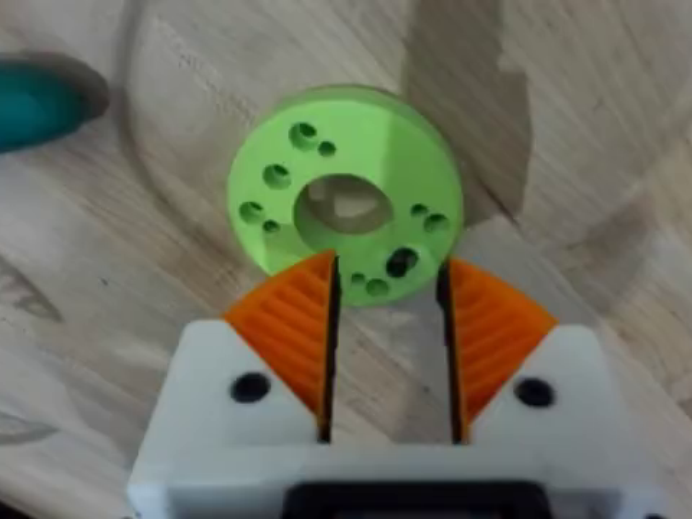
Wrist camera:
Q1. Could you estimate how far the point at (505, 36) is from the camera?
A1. 170 mm

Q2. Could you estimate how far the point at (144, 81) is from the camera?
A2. 197 mm

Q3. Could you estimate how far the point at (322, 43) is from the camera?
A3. 180 mm

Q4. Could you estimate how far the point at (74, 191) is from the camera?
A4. 229 mm

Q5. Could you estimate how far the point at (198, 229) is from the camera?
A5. 232 mm

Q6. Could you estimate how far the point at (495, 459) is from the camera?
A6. 95 mm

